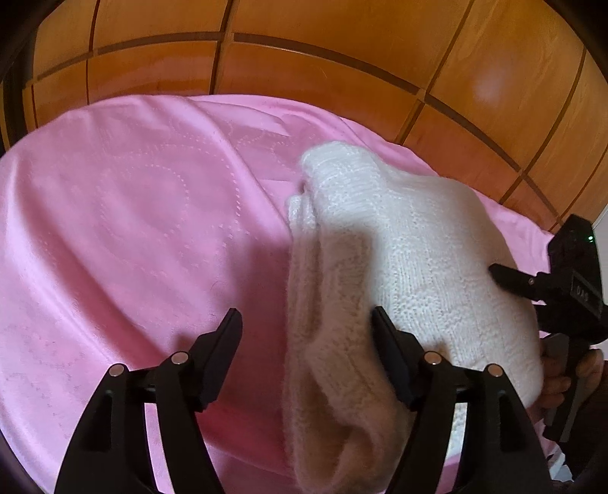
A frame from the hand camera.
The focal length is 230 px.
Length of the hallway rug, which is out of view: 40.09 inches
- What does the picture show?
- A folded white towel-like cloth lies on a pink sheet in front of curved wooden panelling, with black gripper parts in the foreground and a hand holding a black device at the right.
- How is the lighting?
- Bright enough, with soft shadows.
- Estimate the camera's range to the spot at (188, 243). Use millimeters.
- 167mm
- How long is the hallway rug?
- 40.09 inches
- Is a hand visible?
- Yes, at the right edge.
